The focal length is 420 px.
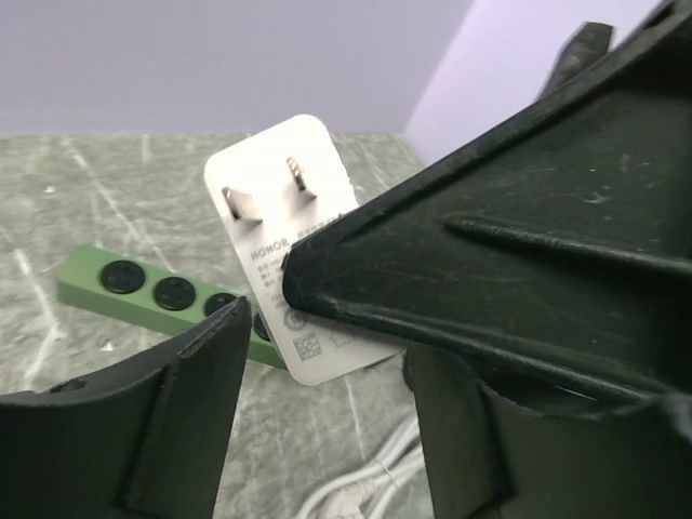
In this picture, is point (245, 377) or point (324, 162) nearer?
point (324, 162)

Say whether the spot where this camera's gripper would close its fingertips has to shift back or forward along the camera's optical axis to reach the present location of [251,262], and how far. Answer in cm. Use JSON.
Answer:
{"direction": "back", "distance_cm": 5.7}

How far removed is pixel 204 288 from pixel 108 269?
0.264 feet

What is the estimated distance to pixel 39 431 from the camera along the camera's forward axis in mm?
47

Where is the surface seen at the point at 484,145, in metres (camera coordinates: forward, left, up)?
(0.077, -0.025, 0.021)

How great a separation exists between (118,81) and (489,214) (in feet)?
1.75

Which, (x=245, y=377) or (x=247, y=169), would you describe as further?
(x=245, y=377)

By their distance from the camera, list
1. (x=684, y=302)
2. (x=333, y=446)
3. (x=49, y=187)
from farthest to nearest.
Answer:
1. (x=49, y=187)
2. (x=333, y=446)
3. (x=684, y=302)

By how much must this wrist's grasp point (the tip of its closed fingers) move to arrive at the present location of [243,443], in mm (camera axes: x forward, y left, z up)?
(187, 75, -128)

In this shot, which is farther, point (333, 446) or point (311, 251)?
point (333, 446)

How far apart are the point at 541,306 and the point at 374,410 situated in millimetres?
352

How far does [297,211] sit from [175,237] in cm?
39.8

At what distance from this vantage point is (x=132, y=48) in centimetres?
46.4

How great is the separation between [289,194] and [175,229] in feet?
1.33

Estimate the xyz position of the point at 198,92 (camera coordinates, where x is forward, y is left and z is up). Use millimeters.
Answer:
(548, 190, 221)

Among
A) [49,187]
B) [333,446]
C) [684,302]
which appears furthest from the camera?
[49,187]

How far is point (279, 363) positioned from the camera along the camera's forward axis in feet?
1.28

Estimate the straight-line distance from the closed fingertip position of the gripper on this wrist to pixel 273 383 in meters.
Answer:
0.26

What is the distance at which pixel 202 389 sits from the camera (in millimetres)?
100

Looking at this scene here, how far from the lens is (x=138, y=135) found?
53.7 cm

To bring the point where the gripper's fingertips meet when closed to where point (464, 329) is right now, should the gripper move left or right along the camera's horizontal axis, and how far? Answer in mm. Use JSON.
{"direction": "right", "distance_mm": 29}

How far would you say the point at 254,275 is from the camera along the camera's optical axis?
93mm

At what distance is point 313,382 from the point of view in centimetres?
9.2

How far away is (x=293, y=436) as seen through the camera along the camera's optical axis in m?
0.36

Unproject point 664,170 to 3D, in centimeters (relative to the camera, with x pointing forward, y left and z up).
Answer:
(7.3, -5.6, 1.6)

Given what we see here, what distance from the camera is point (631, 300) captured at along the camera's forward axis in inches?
2.95

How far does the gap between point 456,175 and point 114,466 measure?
0.07 m
